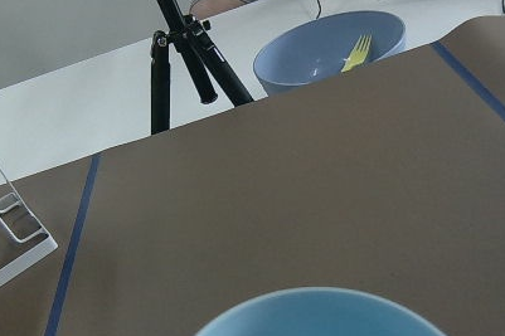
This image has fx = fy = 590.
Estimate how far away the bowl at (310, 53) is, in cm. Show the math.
Physical size ≈ 19.3 cm
Edges: (255, 70), (402, 21)
Size in pixels = sqrt((402 - 255)^2 + (70 - 21)^2) = 155 px
Distance = focal length * physical size / size in pixels = 590 * 19.3 / 155 = 73.5 cm
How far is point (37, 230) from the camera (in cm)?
55.9
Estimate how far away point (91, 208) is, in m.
0.57
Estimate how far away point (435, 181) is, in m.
0.46
